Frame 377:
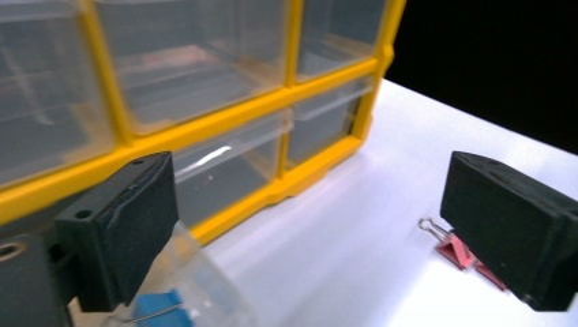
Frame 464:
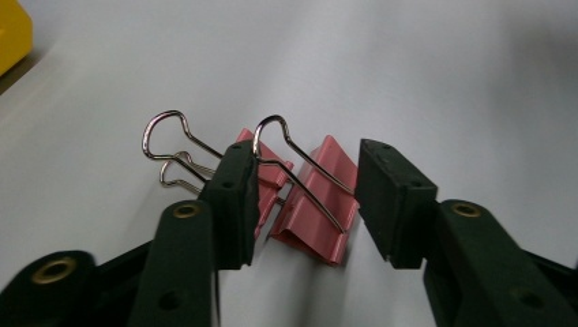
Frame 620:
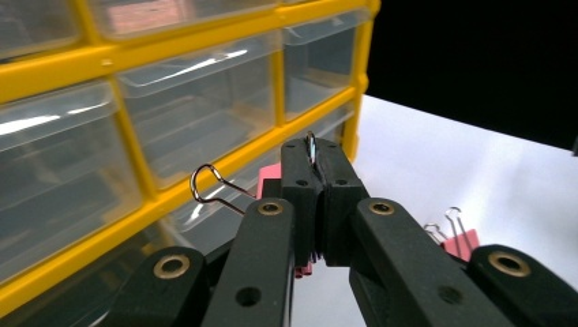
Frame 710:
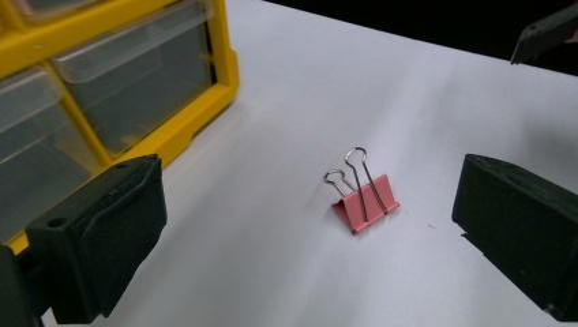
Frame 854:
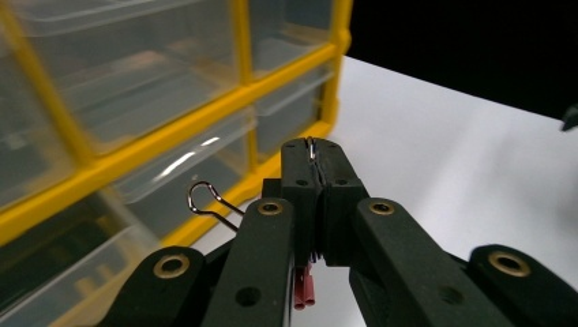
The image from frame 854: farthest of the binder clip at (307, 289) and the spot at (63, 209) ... spot at (63, 209)
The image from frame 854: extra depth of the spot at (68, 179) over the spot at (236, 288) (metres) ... 0.103
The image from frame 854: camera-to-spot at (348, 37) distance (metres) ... 0.301
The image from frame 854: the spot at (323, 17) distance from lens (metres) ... 0.268
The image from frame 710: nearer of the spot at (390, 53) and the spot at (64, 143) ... spot at (64, 143)
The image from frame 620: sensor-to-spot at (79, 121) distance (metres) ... 0.130
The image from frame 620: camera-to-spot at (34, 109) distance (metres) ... 0.120
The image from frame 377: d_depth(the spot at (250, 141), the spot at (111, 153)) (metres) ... 0.058
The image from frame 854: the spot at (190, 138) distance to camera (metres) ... 0.206
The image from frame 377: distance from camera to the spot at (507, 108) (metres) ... 0.847
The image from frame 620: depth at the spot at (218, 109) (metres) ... 0.205
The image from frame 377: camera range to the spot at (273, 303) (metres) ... 0.222
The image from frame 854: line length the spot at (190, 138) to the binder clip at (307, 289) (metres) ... 0.148
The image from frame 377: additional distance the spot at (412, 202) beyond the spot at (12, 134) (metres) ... 0.195
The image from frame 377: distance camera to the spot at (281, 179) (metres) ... 0.288
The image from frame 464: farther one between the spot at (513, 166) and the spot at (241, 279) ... spot at (513, 166)
